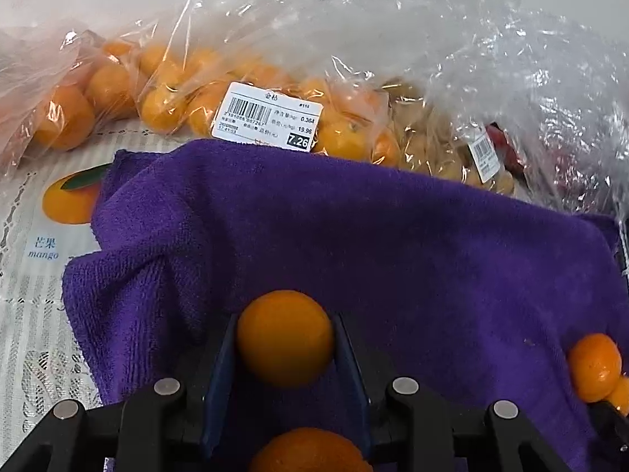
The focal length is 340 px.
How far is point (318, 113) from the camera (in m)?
0.186
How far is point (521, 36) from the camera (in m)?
0.193
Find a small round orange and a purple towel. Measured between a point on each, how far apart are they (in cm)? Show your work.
Small round orange: pixel (284, 337), depth ≈ 10.4 cm
Purple towel: pixel (401, 249), depth ≈ 17.6 cm
Difference across the image ≈ 6.7 cm
Depth difference = 17.6 − 10.4 = 7.2 cm
Straight-line distance = √(difference across the image² + depth difference²) = √(6.7² + 7.2²) = 9.8 cm
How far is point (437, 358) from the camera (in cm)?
14.4
